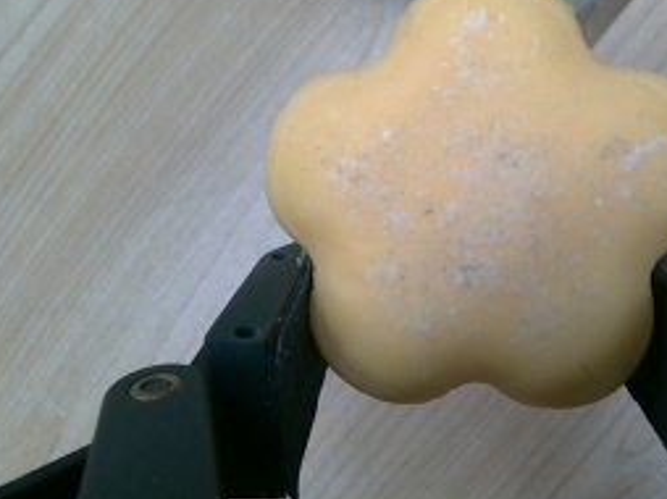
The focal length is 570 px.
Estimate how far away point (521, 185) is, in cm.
6.6
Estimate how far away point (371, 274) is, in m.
0.069
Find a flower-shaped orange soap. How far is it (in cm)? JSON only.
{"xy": [494, 164], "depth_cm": 6.6}
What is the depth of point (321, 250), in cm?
7.2
